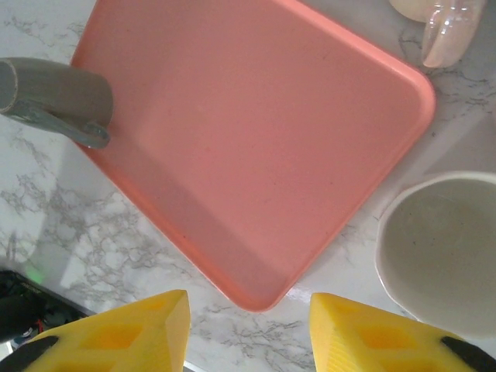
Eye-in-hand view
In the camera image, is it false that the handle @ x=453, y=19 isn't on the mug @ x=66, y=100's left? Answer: no
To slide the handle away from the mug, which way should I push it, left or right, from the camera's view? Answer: right
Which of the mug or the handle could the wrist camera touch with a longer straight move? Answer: the mug
